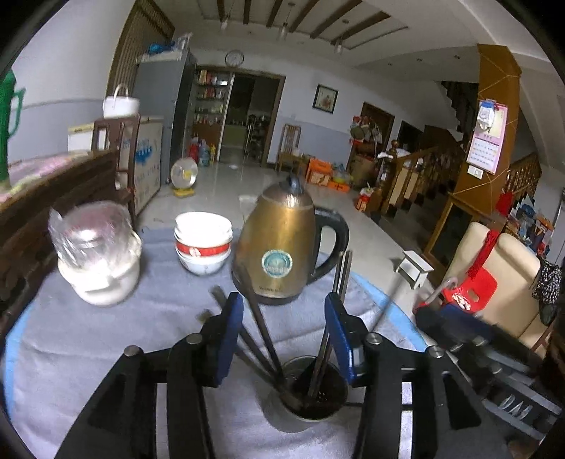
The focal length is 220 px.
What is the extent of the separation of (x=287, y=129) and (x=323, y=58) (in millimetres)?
1805

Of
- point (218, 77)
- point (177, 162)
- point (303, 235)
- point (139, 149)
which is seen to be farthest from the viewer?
point (218, 77)

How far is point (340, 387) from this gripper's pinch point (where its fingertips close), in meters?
0.162

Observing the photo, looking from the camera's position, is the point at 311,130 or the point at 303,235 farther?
the point at 311,130

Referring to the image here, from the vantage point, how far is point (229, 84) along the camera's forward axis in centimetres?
332.2

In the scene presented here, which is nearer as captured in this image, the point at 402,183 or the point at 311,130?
the point at 402,183

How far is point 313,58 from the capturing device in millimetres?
3116

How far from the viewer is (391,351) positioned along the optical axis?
0.068 m

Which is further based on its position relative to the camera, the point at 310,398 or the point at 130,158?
the point at 130,158

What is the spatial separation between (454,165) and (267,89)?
379.2 cm

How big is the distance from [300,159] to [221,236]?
4027 mm

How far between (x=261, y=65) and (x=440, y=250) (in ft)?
13.805

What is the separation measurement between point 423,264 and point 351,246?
73.7cm

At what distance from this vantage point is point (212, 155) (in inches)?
148.71

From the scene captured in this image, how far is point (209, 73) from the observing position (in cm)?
309.2

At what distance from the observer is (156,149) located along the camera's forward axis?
1.853m

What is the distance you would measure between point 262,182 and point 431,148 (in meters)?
2.742

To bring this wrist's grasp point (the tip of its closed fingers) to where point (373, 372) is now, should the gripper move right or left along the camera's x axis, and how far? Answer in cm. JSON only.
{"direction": "right", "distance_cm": 3.3}

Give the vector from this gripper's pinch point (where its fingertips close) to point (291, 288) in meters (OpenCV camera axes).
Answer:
(0.020, 0.051, 0.273)

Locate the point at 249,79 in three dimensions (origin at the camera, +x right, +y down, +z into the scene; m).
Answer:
(-0.639, -3.272, 3.444)

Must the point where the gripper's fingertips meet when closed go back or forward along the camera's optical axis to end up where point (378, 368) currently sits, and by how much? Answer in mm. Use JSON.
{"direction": "back", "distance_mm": 69}

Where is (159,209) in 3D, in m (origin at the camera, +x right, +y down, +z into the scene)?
(-1.207, -0.330, 1.891)

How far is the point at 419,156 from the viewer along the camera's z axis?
8.289ft

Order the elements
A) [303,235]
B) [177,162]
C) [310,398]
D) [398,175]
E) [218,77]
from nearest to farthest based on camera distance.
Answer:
[310,398]
[303,235]
[177,162]
[398,175]
[218,77]

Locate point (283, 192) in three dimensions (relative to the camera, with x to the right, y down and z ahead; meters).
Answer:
(0.004, -0.085, 0.363)

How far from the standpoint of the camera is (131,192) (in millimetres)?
1103

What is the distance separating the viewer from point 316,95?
11.859 feet
